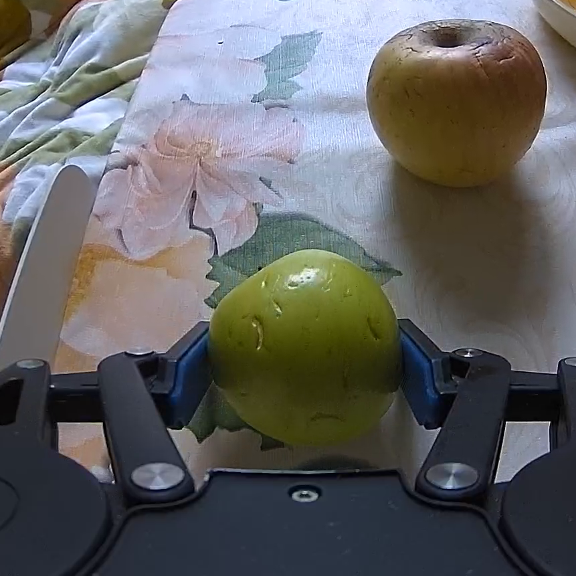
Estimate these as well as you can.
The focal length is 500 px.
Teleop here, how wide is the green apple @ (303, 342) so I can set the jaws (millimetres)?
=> About 48 mm across.
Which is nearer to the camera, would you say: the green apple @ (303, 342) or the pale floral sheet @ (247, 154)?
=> The green apple is the nearer one.
